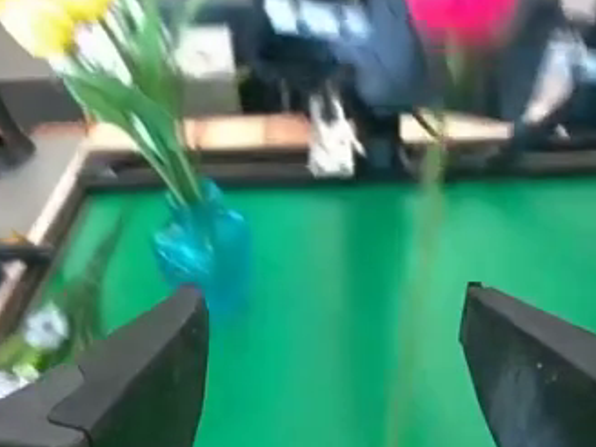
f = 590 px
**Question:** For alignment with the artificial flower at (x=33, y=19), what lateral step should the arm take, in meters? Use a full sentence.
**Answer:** For the fingers to line up with the artificial flower at (x=33, y=19), the hand should shift 0.157 meters to the left.

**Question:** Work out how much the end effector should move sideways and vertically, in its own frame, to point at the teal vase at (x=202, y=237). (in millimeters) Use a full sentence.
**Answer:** To line the gripper up with the teal vase at (x=202, y=237) in its own frame, it should move 83 millimeters to the left and 139 millimeters down.

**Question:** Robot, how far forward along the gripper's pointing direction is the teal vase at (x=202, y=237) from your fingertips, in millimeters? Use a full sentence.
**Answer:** The approach-axis offset between the TCP and the teal vase at (x=202, y=237) is 365 millimeters.

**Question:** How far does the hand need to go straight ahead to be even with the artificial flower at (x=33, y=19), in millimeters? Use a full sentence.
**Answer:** The along-axis distance from the fingertips to the artificial flower at (x=33, y=19) works out to 257 millimeters.

